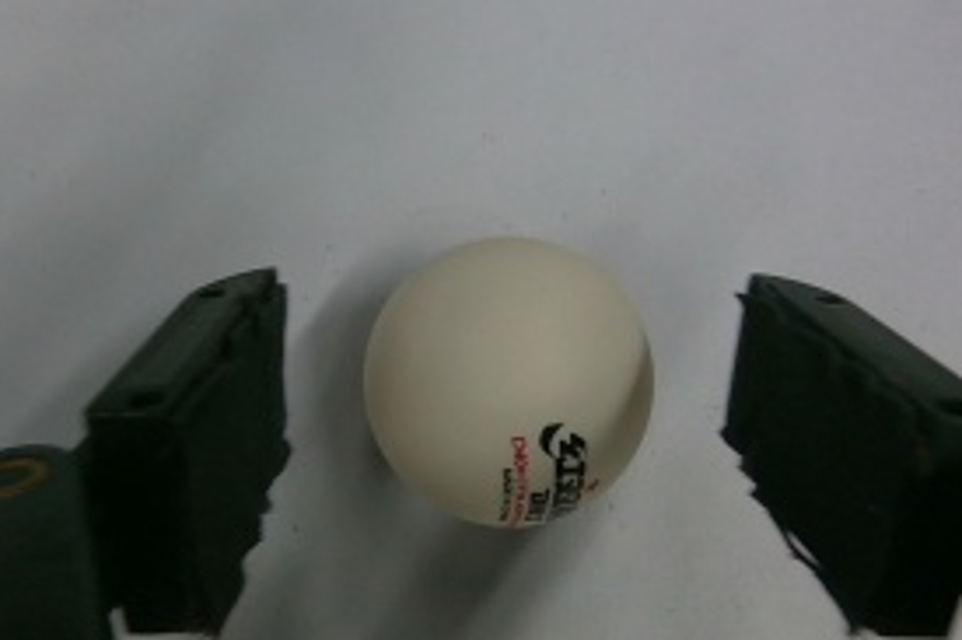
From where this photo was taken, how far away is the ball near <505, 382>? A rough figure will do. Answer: Somewhere near 9 centimeters.
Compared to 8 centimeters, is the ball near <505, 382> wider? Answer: No
